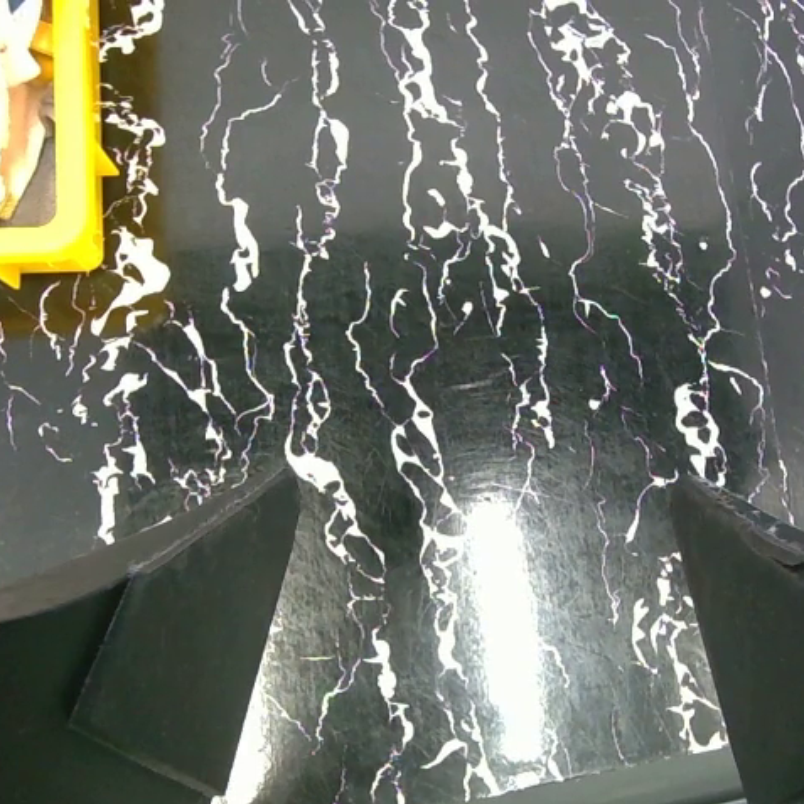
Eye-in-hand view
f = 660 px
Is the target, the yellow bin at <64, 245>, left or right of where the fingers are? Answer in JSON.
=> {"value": "left"}
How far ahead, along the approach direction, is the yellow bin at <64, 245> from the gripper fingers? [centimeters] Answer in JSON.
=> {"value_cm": 15.2}
